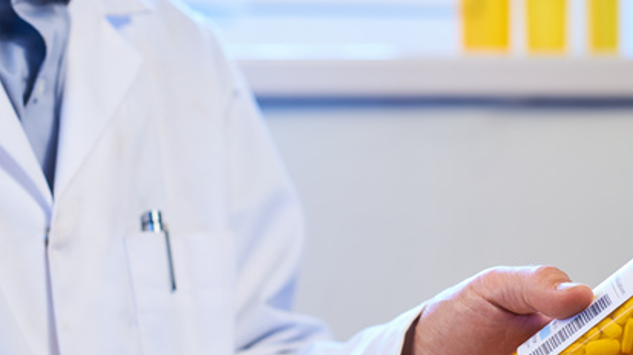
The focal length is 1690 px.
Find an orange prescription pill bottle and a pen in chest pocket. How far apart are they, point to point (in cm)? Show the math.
Orange prescription pill bottle: pixel (612, 322), depth ~ 67.4 cm
Pen in chest pocket: pixel (155, 227), depth ~ 96.9 cm
Offset across the image ~ 21.7 cm
Depth offset = 96.9 - 67.4 = 29.5 cm
Total distance = sqrt(offset across the image**2 + depth offset**2) = sqrt(21.7**2 + 29.5**2) = 36.6 cm
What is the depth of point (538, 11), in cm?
130.3
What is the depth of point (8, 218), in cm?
89.7
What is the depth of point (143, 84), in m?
1.01
